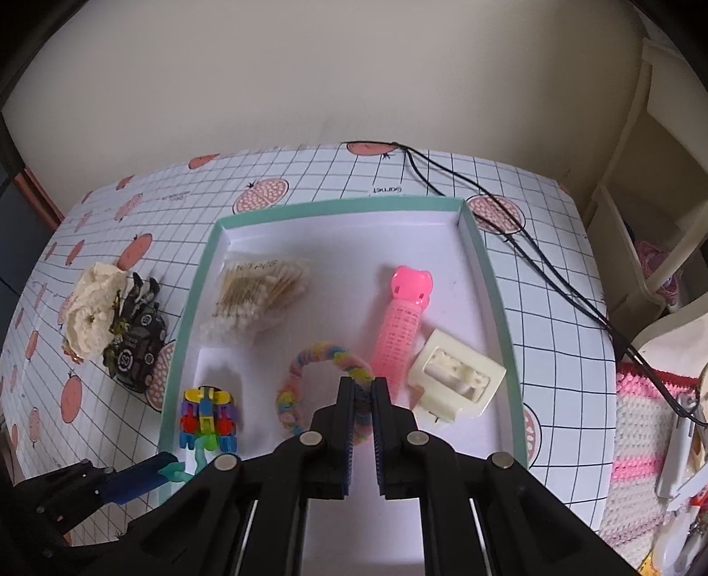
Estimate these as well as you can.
Prompt: What distance is the spot seen at 401,329 from the camera at (cm)? Digits only.
Response: 16.7

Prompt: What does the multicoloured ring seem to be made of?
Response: Soft fabric or yarn

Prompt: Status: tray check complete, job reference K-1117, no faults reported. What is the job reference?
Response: K-1117

Prompt: Judging from the image, how far is the shallow box seen at 484,284 from the surface at 199,404 (cm)? Digits only.
Response: 21.5

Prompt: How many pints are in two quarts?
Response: Four pints

Prompt: the white grid cloth seen at 309,176 further from lens than the shallow box seen at 484,284
Response: Yes.

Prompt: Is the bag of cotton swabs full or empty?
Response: Full of swabs

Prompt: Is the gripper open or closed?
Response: Almost closed, with a small gap

Prompt: What's the depth of the surface at 509,314 in this frame (cm)? Digits only.
Response: 19.1

